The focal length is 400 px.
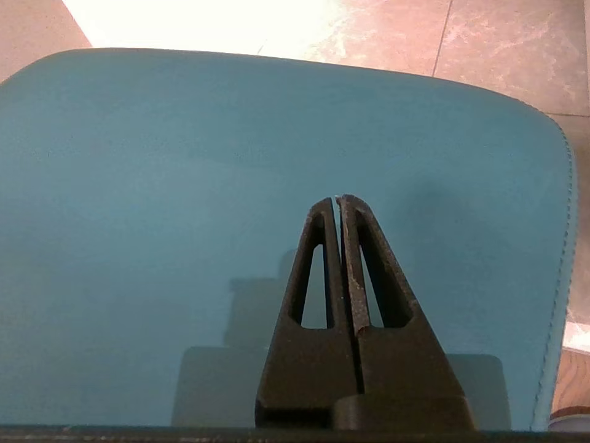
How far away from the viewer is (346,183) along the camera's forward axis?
0.218 meters

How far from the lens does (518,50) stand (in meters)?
1.116

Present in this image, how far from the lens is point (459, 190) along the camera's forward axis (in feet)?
0.671

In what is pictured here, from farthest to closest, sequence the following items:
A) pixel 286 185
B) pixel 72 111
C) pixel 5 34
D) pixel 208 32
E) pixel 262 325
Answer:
pixel 208 32
pixel 5 34
pixel 72 111
pixel 286 185
pixel 262 325

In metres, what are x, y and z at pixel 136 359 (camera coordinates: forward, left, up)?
(0.185, 0.073, -0.064)

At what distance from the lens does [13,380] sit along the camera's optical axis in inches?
7.53

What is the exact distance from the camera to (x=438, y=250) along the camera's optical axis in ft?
0.615

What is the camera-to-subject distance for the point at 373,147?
23.0 centimetres

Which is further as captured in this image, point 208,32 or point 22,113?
point 208,32

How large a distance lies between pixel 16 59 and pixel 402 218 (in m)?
1.301

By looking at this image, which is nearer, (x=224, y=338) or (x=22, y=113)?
(x=224, y=338)

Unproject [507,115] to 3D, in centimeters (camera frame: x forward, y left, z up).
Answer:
(22.8, -12.6, 6.2)

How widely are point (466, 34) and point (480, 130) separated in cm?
119.0

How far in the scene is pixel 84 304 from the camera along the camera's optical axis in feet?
0.677

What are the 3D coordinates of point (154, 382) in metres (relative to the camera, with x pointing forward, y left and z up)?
(0.177, 0.062, -0.071)

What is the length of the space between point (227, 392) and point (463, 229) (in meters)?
0.132

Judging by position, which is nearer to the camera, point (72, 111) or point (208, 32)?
point (72, 111)

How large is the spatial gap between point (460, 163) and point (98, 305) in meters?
0.204

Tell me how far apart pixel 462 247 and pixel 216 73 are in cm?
20.8

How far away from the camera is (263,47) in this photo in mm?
1371

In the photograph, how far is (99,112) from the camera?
285 millimetres

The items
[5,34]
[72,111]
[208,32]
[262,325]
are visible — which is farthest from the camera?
[208,32]

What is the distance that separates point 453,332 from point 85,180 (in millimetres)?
227
